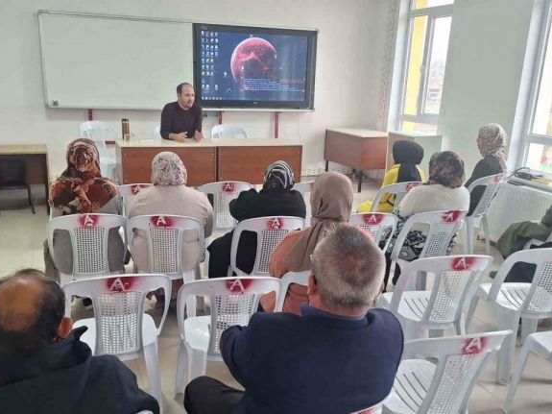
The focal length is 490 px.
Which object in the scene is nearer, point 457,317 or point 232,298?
point 232,298

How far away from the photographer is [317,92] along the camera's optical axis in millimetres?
6974

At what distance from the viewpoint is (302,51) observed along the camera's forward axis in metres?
6.66

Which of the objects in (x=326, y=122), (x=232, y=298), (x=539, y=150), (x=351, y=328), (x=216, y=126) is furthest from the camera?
(x=326, y=122)

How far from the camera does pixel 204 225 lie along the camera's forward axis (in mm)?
2868

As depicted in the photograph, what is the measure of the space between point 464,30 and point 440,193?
3.11 meters

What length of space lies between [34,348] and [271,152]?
13.0ft

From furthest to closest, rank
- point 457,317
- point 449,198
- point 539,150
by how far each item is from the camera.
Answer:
point 539,150 > point 449,198 > point 457,317

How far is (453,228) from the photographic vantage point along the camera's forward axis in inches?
115

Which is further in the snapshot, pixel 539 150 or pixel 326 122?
pixel 326 122

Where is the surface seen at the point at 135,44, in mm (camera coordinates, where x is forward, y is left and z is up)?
(5928, 1695, 1963)

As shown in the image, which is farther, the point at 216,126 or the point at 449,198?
the point at 216,126

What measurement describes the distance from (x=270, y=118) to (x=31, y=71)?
3.00 meters

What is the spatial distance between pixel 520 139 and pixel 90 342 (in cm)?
457

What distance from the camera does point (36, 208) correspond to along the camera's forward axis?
535 cm

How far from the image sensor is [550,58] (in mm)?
4646

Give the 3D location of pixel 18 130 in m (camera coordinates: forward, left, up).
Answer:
(5.71, 2.98, 0.89)

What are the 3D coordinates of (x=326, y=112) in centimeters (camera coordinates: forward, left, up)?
(714, -75, 138)

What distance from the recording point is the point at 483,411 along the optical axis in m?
2.23

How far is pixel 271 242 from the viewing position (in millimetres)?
2716

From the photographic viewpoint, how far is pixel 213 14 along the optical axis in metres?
6.20

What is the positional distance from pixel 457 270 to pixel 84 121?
511 centimetres

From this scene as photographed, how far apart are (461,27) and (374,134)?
68.0 inches
